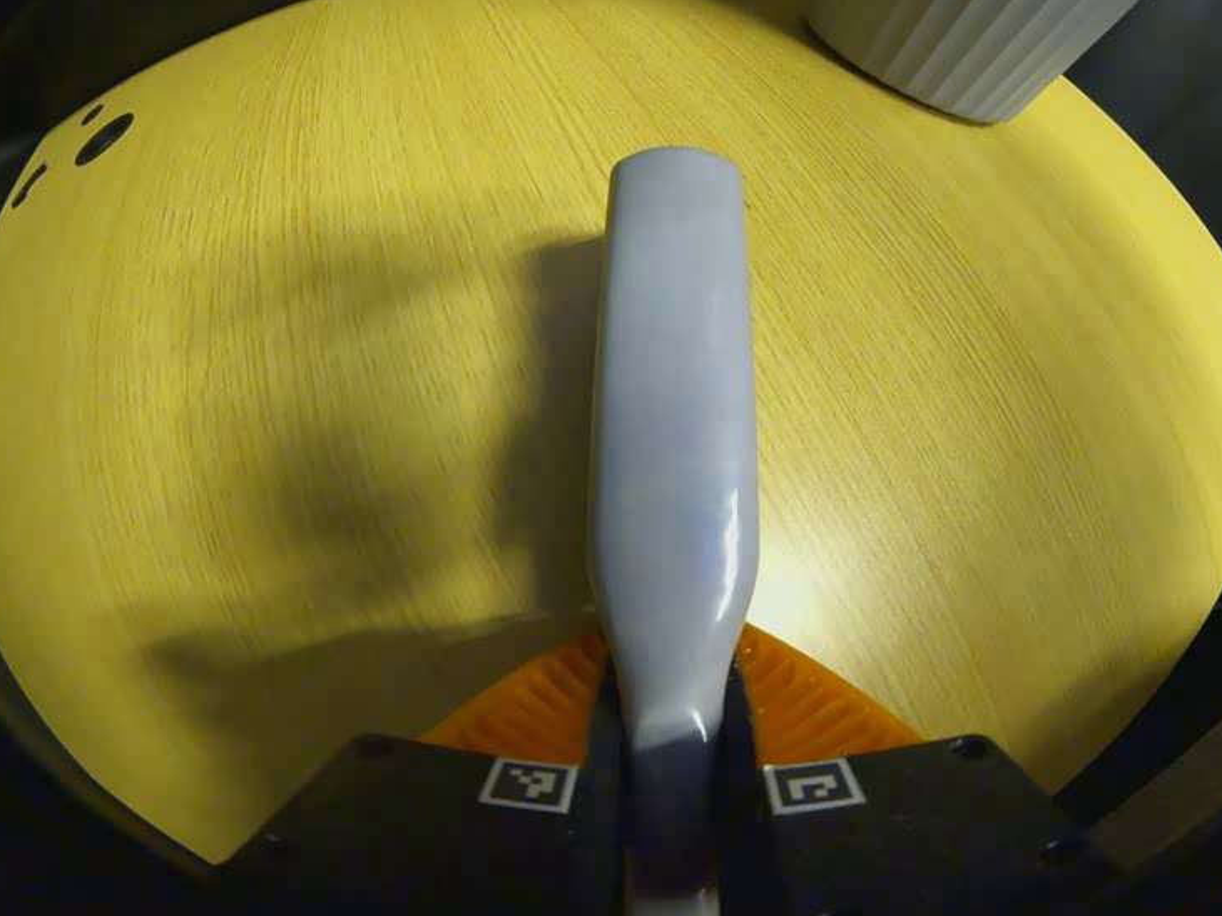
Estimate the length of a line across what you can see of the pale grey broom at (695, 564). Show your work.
Actual size ≈ 2.9 cm
Edges: (595, 564), (758, 564)
Size in the image = 758 - 595 = 163 px
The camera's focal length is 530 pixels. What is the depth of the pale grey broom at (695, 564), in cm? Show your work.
Depth = focal length · actual size / size in the image = 530 · 2.9 / 163 = 9.4 cm
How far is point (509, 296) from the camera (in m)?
0.15
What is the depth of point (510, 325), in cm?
14.6
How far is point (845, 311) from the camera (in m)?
0.17
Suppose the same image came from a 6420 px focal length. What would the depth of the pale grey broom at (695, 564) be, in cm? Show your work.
Depth = focal length · actual size / size in the image = 6420 · 2.9 / 163 = 114.2 cm
